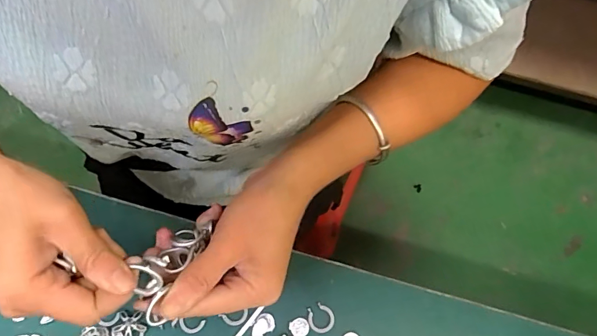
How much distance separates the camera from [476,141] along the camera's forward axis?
3.629 feet

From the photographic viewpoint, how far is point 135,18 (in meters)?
0.204

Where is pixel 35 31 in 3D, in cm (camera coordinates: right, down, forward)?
(-12.7, -6.6, 20.9)

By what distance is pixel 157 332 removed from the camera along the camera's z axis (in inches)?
13.71

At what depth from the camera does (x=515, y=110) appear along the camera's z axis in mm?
1112

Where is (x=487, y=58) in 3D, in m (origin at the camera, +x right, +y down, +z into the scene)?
(0.139, -0.080, 0.317)

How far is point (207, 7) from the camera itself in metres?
0.203

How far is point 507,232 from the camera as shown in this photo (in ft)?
3.433

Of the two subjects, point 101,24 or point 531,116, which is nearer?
point 101,24

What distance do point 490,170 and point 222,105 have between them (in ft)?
3.332

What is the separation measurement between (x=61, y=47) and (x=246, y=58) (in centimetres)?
9.2

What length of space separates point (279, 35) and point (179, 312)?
0.162 m

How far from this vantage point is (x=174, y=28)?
0.207 m

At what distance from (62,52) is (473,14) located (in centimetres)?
20.9

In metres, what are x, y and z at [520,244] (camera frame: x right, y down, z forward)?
(0.540, 0.186, 1.035)

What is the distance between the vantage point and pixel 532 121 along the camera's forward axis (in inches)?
43.71

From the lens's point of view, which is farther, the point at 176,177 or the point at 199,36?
the point at 176,177

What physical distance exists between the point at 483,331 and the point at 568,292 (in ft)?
2.645

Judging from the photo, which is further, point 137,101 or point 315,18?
point 137,101

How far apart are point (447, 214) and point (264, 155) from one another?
824 millimetres

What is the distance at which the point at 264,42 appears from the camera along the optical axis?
8.20 inches

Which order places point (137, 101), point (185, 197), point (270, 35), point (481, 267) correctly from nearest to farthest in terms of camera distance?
point (270, 35) → point (137, 101) → point (185, 197) → point (481, 267)

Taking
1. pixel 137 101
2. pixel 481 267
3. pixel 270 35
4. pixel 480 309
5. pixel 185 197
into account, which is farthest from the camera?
pixel 481 267
